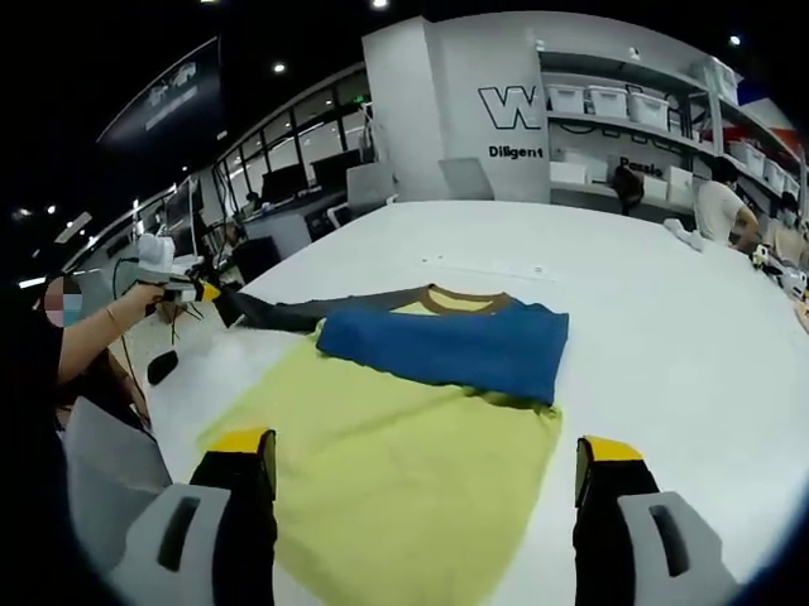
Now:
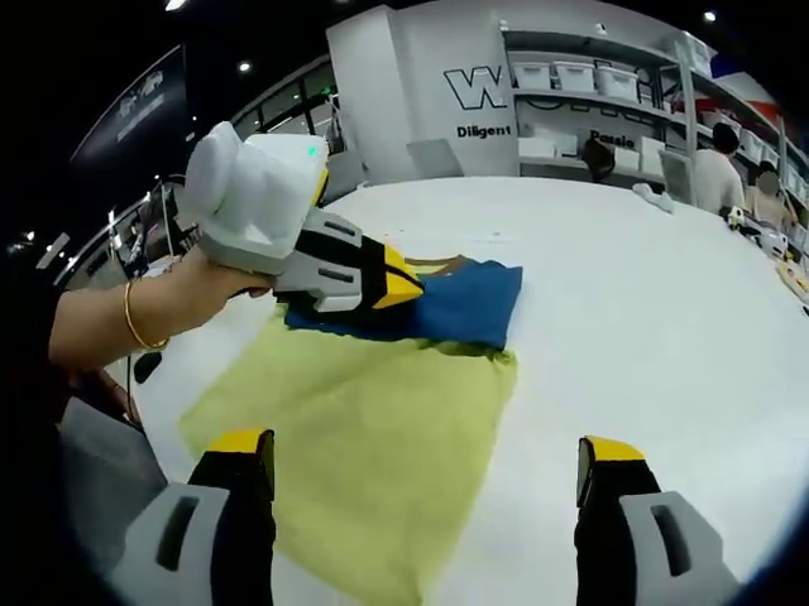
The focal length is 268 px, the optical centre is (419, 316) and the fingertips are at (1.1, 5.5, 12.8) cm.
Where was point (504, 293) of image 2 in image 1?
[552, 342]
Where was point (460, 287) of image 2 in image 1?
[506, 330]
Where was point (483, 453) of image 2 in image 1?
[527, 507]
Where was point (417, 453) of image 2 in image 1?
[460, 505]
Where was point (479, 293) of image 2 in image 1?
[526, 339]
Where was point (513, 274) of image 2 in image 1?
[560, 321]
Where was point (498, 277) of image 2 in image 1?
[545, 322]
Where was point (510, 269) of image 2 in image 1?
[556, 315]
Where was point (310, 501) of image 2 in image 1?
[344, 544]
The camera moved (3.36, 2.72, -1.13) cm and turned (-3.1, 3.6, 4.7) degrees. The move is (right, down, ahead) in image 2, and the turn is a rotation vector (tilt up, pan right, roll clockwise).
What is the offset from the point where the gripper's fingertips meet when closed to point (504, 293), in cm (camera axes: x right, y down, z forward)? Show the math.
Same point in image 1: (552, 342)
Lens distortion: too large to triangulate
Depth by eye ~ 28.9 cm
Right of the camera ~ 9.6 cm
Down from the camera ~ -2.6 cm
From the fingertips = (right, down, depth) - fingertips = (9.6, -2.6, 28.9) - (1.1, 5.5, 12.8) = (8.5, -8.1, 16.1) cm
Would the fingertips close on that exact spot? no
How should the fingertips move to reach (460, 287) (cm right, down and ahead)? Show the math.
Same point in image 1: (506, 330)
Lens distortion: too large to triangulate
Depth by eye ~ 32.2 cm
Right of the camera ~ 5.1 cm
Down from the camera ~ -3.6 cm
From the fingertips = (right, down, depth) - fingertips = (5.1, -3.6, 32.2) - (1.1, 5.5, 12.8) = (4.0, -9.1, 19.4) cm
Would the fingertips close on that exact spot? no
